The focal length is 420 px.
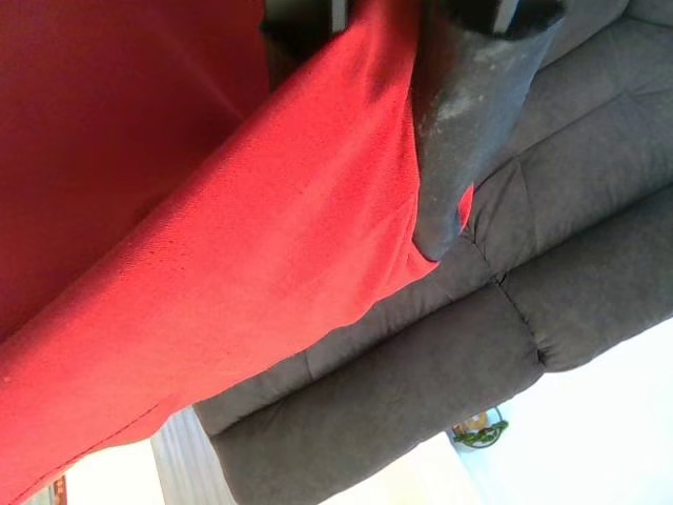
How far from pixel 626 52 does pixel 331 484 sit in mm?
1001

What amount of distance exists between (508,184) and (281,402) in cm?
63.3

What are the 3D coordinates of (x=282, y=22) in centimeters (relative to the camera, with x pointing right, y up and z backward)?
(-0.8, 3.2, -5.6)

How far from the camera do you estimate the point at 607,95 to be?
77.4 centimetres

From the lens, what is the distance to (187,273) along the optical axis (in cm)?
5.9

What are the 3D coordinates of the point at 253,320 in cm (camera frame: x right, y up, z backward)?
(-1.5, -1.1, -7.2)

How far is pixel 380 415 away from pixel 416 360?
0.410 feet

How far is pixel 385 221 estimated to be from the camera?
6.6cm

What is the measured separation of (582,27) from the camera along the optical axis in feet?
2.442

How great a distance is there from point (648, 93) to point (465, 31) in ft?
3.130

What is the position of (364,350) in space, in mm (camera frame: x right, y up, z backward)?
(53, -189, -839)

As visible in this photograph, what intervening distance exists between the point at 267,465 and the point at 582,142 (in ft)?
2.867

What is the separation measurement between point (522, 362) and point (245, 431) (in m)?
0.567

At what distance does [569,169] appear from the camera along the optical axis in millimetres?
785

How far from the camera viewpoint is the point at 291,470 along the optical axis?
803mm

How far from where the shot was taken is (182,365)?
0.072m

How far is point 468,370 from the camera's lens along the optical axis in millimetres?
780

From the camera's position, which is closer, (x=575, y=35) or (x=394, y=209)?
(x=394, y=209)

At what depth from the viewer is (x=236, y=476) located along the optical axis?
841 mm

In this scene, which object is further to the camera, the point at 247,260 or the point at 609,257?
the point at 609,257
